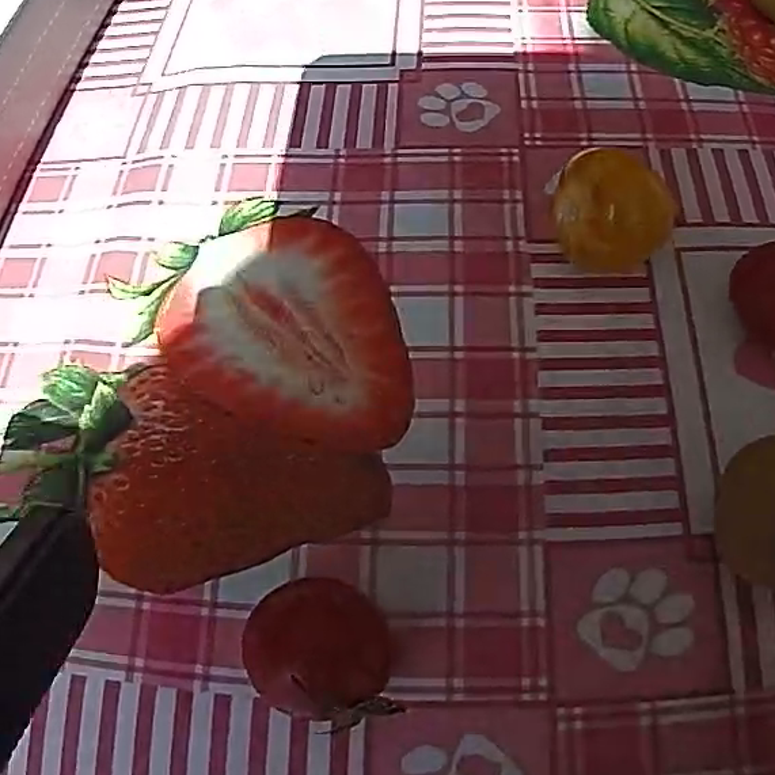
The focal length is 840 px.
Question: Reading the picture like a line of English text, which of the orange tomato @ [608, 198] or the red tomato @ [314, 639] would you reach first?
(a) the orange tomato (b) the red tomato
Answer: (b) the red tomato

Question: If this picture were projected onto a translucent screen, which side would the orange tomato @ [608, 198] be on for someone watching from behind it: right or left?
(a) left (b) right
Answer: (a) left

